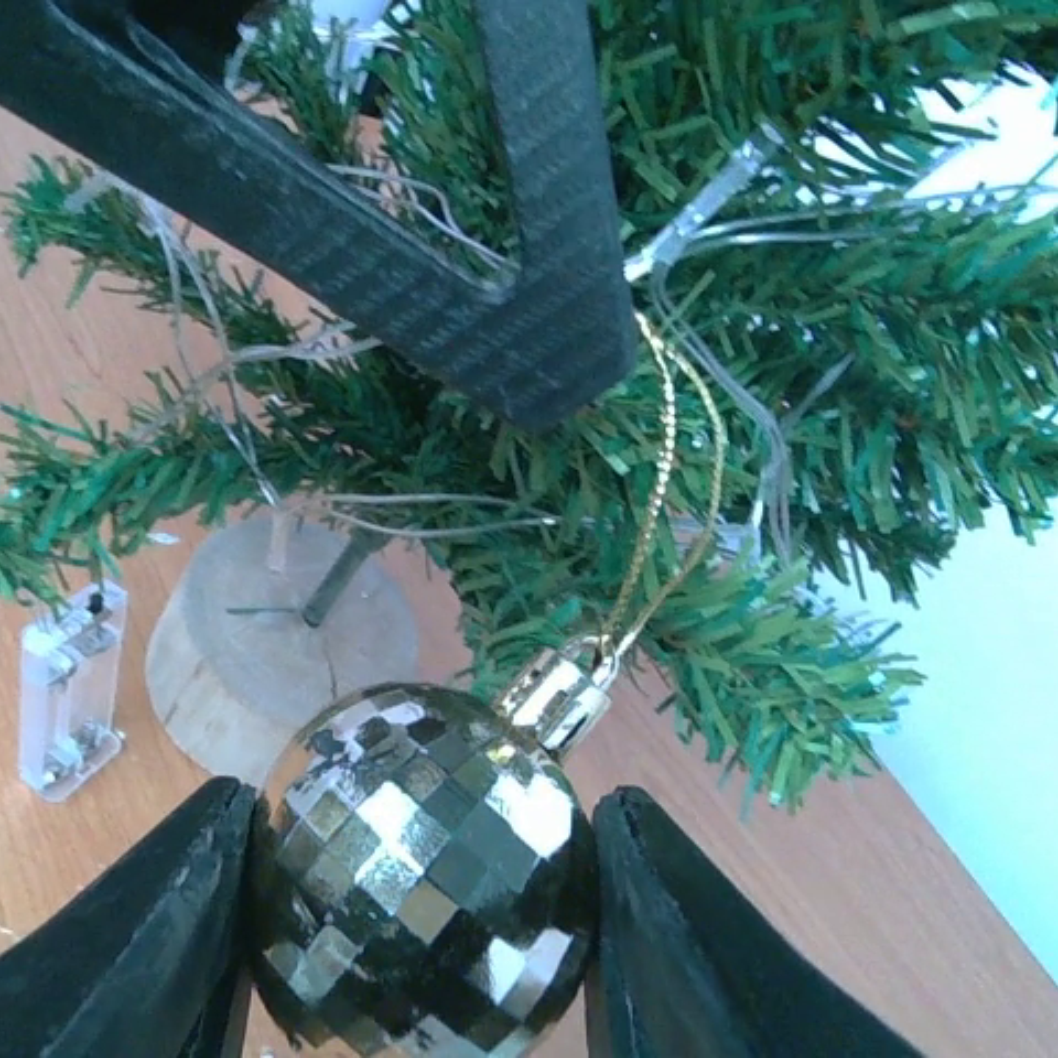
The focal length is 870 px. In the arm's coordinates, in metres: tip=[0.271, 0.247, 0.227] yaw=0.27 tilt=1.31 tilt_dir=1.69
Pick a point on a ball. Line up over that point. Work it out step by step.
Ball: at (422, 913)
Where the gripper would land: (431, 818)
Gap right in the image ≈ -0.006 m
Gap up in the image ≈ -0.015 m
Image right, in the arm's axes = (cos(yaw), sin(yaw)) = (cos(0.27), sin(0.27)) = (0.964, 0.267)
Image up, in the arm's axes = (-sin(yaw), cos(yaw)) = (-0.267, 0.964)
Move = gap right * image right + gap up * image up = -0.006 * (0.964, 0.267) + (-0.015) * (-0.267, 0.964) = (-0.002, -0.016) m
New position = tip + move = (0.271, 0.247) + (-0.002, -0.016) = (0.269, 0.231) m
Length of the move = sqrt((-0.002)^2 + (-0.016)^2) = 0.016 m
Lined up before the move (within 0.02 m)? 0.016 < 0.02, so yes
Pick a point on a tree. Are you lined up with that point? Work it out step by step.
Tree: at (907, 342)
Where the gripper would land: (431, 818)
Gap right in the image ≈ 0.076 m
Gap up in the image ≈ 0.090 m
Image right, in the arm's axes = (cos(yaw), sin(yaw)) = (cos(0.27), sin(0.27)) = (0.964, 0.267)
Image up, in the arm's axes = (-sin(yaw), cos(yaw)) = (-0.267, 0.964)
Move = gap right * image right + gap up * image up = 0.076 * (0.964, 0.267) + 0.090 * (-0.267, 0.964) = (0.049, 0.107) m
New position = tip + move = (0.271, 0.247) + (0.049, 0.107) = (0.320, 0.354) m
Length of the move = sqrt(0.049^2 + 0.107^2) = 0.118 m
Lined up (within 0.02 m)? 0.118 >= 0.02, so no
